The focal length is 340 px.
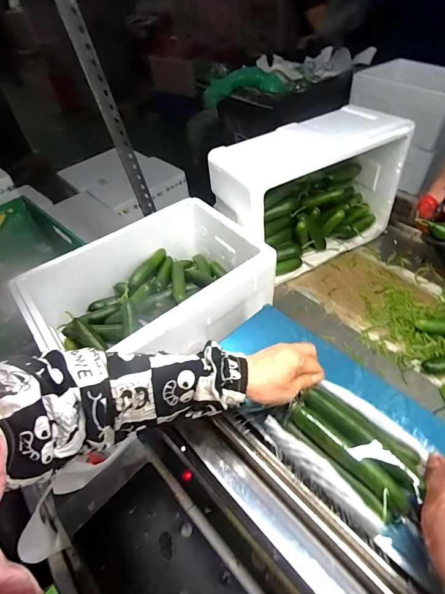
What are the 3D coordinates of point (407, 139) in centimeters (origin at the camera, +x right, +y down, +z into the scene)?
(42.4, -36.1, 78.7)

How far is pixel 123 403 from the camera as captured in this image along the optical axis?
0.368m

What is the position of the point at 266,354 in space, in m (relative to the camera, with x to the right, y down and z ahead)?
(0.056, 0.074, 0.435)

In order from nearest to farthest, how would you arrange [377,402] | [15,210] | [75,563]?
[377,402] → [75,563] → [15,210]

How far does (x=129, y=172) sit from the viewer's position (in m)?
0.776

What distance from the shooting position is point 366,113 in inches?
32.90

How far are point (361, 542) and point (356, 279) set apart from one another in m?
0.625

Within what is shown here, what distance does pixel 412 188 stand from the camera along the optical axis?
147.3 cm

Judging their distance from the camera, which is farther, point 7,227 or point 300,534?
point 7,227

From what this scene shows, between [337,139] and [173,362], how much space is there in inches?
25.82

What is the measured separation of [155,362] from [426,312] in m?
0.672

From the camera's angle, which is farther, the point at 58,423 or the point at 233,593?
the point at 233,593

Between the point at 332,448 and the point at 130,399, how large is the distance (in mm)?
231

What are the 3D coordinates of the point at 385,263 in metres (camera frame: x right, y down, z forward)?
(0.432, -0.088, 0.905)

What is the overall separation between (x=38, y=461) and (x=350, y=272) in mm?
799

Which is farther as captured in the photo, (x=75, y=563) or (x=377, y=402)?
(x=75, y=563)

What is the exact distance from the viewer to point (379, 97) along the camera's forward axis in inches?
56.09

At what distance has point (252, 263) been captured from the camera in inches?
25.18

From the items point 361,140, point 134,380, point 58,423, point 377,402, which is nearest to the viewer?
point 58,423

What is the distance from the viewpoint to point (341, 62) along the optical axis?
1.591 metres

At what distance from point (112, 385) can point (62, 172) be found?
1.949 meters

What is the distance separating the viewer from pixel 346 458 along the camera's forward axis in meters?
0.377

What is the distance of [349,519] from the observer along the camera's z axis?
0.365 metres
